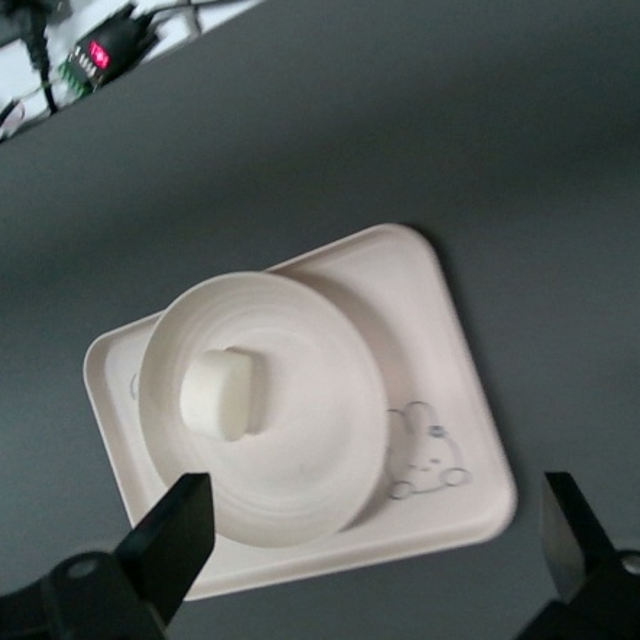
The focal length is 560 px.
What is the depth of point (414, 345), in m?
0.381
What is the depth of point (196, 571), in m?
0.141
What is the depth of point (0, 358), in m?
0.479
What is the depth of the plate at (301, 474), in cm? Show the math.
True span ≈ 20.5 cm
Opposite edges: (263, 272), (263, 546)
Span in the image = 546 - 272 = 274 px
Distance from the camera = focal length · true span / span in the image = 560 · 20.5 / 274 = 41.9 cm
